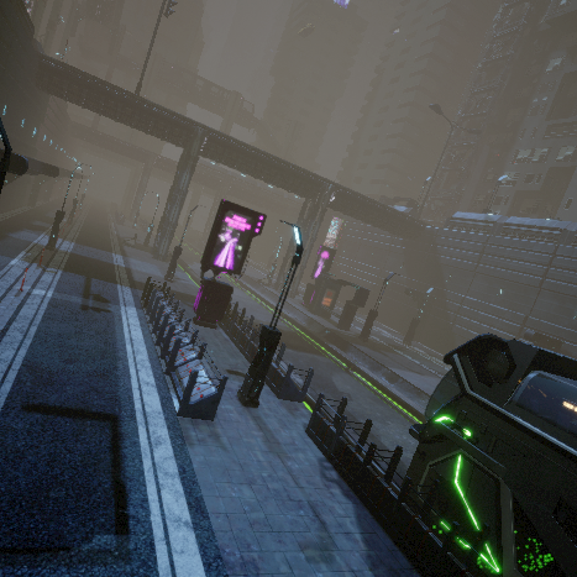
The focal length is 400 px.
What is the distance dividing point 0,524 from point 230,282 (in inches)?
1557

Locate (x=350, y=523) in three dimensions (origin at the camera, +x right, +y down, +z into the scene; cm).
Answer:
(123, 490, 863)

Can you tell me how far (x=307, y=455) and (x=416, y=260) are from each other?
3807 cm

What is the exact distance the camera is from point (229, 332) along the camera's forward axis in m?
18.8

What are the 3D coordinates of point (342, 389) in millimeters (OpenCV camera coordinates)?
(2675, 5214, 21110)

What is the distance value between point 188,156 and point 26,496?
30989mm

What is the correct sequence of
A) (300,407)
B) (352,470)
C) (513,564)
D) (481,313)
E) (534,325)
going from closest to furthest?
1. (513,564)
2. (352,470)
3. (300,407)
4. (534,325)
5. (481,313)

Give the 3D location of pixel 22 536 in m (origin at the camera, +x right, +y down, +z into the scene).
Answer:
(-3.75, 3.48, 5.28)

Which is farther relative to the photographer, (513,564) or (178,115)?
(178,115)

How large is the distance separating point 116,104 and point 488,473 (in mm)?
32503

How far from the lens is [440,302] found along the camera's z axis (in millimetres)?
41246

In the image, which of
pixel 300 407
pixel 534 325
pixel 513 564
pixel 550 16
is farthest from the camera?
pixel 550 16

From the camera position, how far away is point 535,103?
5442 centimetres

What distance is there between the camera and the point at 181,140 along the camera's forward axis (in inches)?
1265

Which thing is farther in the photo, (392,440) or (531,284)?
(531,284)

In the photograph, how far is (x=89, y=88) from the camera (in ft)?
92.3

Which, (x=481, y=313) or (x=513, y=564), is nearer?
(x=513, y=564)

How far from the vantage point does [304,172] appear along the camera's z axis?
38.1 m

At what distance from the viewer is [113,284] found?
20288 mm

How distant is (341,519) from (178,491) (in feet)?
11.6

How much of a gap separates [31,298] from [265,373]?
949cm

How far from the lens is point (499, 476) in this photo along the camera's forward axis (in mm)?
8602

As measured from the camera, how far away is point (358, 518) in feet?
29.3
